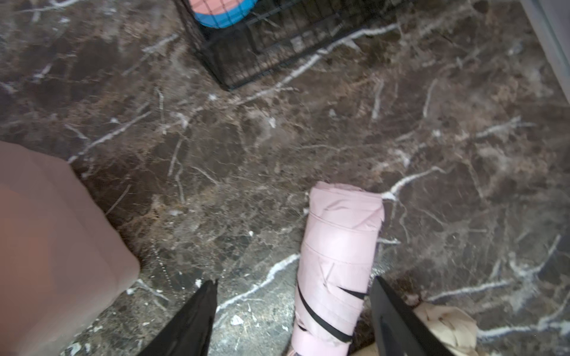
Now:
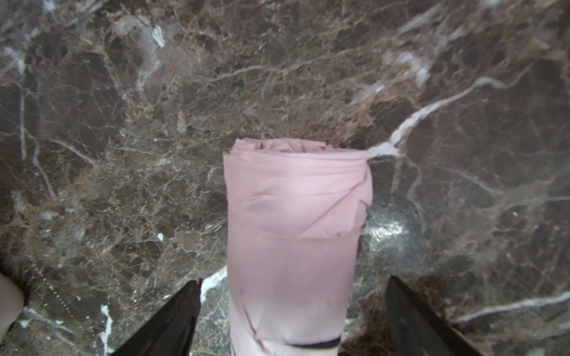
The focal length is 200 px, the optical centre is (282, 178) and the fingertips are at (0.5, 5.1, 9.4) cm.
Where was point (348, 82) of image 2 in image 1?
[370, 159]
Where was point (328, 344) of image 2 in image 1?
[359, 294]
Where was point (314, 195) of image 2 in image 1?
[362, 211]
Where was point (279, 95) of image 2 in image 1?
[334, 161]
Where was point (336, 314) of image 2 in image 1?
[365, 276]
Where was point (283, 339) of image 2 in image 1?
[340, 285]
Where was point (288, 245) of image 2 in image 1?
[348, 234]
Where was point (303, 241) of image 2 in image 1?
[355, 231]
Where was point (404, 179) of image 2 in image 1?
[398, 212]
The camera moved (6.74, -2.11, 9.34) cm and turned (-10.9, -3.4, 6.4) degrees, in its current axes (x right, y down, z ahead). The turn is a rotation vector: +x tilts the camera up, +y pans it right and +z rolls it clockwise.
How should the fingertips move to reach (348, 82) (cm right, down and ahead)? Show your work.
Match in image 1: (370, 159)
Lens distortion: small
With the camera's turn undone = (370, 159) rotated by (10.9, 3.4, -6.4) degrees = (384, 107)
Shift in x = 384 − 348 = 36 px
Pixels from centre = 384 − 282 = 102 px
Depth = (focal length × move right − pixels from centre × move ahead) ÷ shift = (200 × 6.74 − 102 × 9.34) ÷ 36 = (1348 − 952.68) ÷ 36 = 395.32 ÷ 36 = 11.0 cm
Right of the camera ≈ 3.7 cm
Down from the camera ≈ -5.0 cm
From the fingertips = (right, down, depth) − fingertips = (3.7, -5.0, 11.0) − (0.5, 5.1, 9.4) = (3.2, -10.1, 1.6) cm
Is that point where the fingertips would close? no
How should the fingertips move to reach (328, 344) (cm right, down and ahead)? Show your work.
Match in image 1: (359, 294)
Lens distortion: small
With the camera's turn undone = (359, 294) rotated by (10.9, 3.4, -6.4) degrees = (376, 241)
Shift in y = 241 − 344 = -103 px
Pixels from centre = 241 − 178 = 63 px
Depth = (focal length × move down − pixels from centre × move ahead) ÷ shift = (200 × (-2.11) − 63 × 9.34) ÷ (-103) = (-422 − 588.42) ÷ (-103) = -1010.42 ÷ (-103) = 9.8 cm
Right of the camera ≈ 2.2 cm
Down from the camera ≈ 7.6 cm
From the fingertips = (right, down, depth) − fingertips = (2.2, 7.6, 9.8) − (0.5, 5.1, 9.4) = (1.7, 2.5, 0.4) cm
Is that point where the fingertips would close? no
